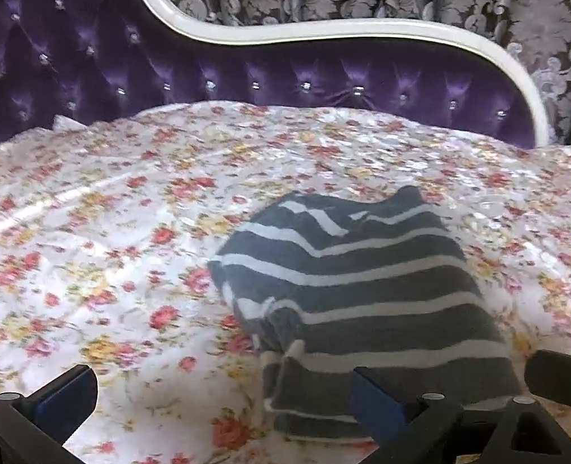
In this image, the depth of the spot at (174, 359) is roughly 26.4 cm.
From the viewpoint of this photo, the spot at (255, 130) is 63.4 cm away.
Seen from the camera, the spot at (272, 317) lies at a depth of 22.5 cm.
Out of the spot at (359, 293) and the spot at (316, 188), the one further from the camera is the spot at (316, 188).
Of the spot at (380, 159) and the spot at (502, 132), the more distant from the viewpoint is the spot at (502, 132).
